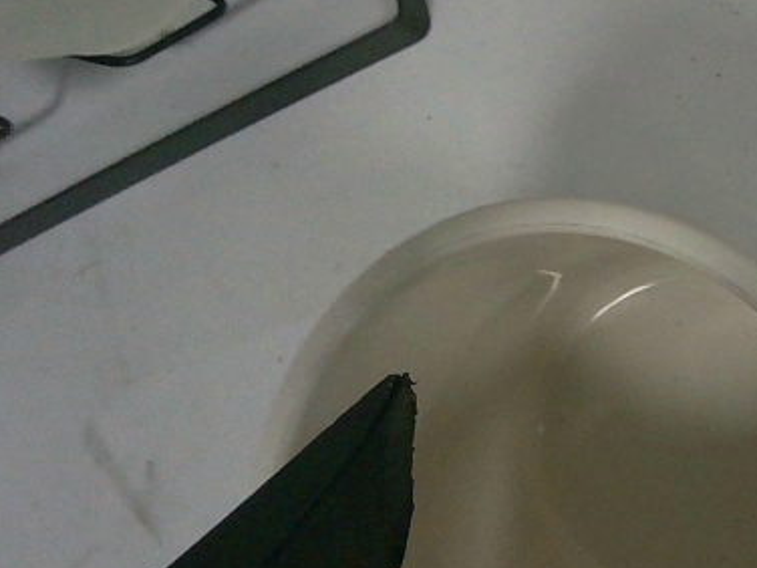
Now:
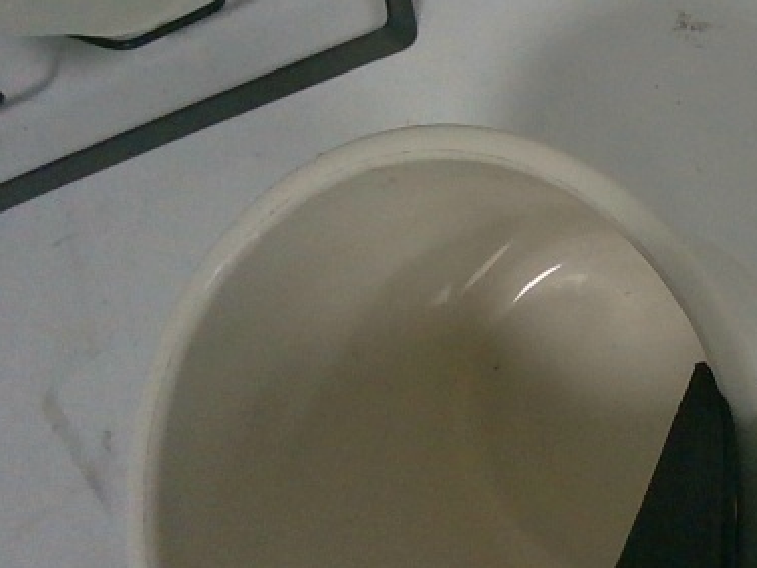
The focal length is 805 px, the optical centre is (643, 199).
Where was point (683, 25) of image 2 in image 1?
out of view
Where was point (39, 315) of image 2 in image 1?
[69, 346]
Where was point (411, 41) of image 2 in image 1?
[426, 31]
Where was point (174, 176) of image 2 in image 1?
[192, 193]
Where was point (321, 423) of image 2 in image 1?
hidden
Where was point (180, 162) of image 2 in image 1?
[196, 178]
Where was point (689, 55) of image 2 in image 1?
[726, 23]
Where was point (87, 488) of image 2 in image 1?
[135, 521]
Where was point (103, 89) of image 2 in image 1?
[111, 108]
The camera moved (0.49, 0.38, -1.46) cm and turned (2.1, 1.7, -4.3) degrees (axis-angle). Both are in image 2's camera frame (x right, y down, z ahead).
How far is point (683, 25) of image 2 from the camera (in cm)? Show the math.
Same point in image 1: out of view, so can't triangulate
Depth ~ 21.1 cm
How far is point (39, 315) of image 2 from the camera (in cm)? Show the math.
Same point in image 1: (69, 346)
Lens distortion: too large to triangulate
Depth ~ 24.7 cm
